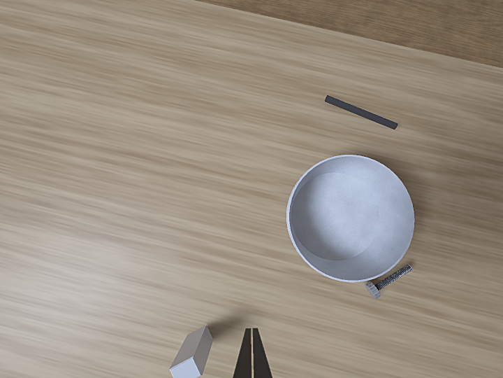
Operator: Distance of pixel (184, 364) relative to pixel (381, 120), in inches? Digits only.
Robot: 10
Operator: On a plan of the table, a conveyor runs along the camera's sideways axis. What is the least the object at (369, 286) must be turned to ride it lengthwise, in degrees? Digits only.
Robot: 31
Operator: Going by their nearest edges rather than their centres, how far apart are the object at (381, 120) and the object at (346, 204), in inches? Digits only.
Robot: 2
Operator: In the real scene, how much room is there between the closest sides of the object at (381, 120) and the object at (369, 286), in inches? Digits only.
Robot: 5
